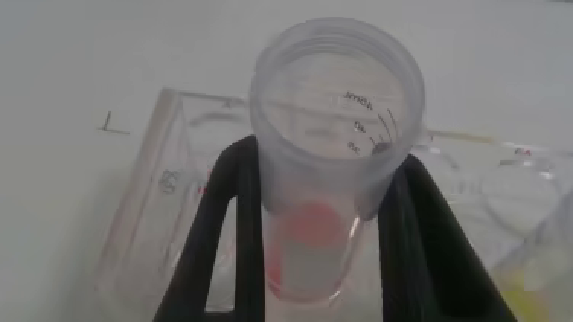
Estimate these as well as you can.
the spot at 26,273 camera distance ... 21.5 centimetres
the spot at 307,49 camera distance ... 11.0 centimetres
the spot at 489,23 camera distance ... 31.5 centimetres
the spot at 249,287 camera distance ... 8.9 centimetres
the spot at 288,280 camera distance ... 15.1 centimetres
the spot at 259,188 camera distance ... 11.5 centimetres
